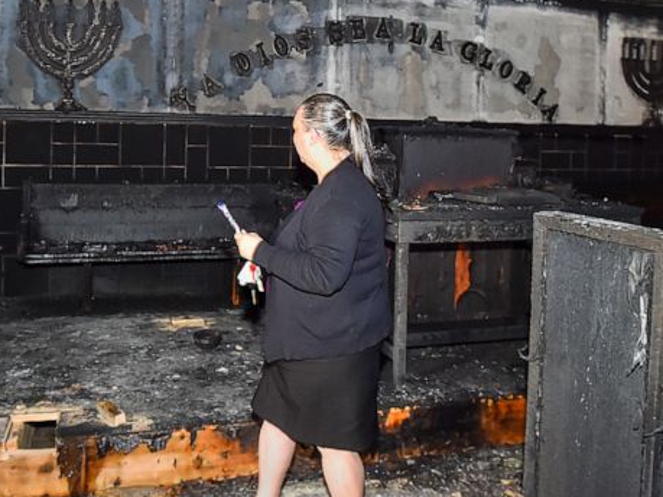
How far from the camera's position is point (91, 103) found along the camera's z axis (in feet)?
21.3

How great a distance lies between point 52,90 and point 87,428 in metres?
3.72

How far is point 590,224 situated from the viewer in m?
2.21

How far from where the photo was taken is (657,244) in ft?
6.38

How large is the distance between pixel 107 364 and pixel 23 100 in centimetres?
282

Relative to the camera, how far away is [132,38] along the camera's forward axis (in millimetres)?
6530

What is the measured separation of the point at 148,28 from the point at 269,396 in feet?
15.3

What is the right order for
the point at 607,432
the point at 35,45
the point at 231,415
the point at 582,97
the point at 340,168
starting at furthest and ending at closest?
the point at 582,97 > the point at 35,45 > the point at 231,415 > the point at 340,168 > the point at 607,432

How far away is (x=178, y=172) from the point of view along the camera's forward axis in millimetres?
6725

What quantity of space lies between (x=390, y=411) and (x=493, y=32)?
16.0 feet

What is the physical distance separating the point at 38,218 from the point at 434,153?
10.8 ft

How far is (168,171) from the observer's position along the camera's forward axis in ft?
22.0

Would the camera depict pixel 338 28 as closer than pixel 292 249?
No

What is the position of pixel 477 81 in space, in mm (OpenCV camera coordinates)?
(1455, -1667, 7642)

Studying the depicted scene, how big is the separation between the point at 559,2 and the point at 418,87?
71.8 inches

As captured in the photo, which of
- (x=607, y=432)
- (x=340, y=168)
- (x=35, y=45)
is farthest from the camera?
(x=35, y=45)

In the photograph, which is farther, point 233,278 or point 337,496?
point 233,278

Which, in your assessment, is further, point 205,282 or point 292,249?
point 205,282

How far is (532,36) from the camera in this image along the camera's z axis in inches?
306

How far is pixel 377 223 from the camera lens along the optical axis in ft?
8.80

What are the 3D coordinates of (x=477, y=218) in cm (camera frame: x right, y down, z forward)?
(83, -17, 438)

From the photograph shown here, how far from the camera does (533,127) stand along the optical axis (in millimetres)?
7878

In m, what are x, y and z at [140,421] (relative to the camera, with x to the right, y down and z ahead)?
(-0.92, 0.83, 3.75)
